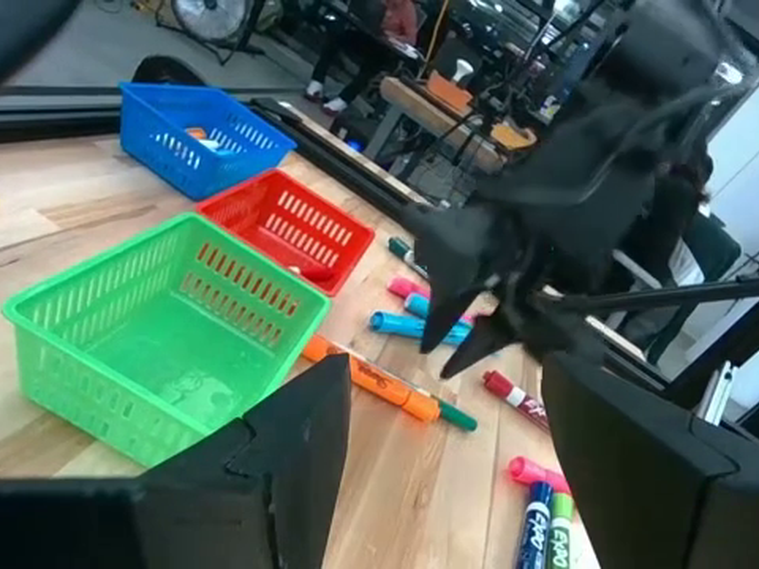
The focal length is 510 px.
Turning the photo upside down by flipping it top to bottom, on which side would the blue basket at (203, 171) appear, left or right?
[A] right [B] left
B
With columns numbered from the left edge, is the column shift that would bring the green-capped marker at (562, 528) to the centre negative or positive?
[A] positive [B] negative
B
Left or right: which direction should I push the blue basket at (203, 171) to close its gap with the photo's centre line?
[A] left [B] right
B
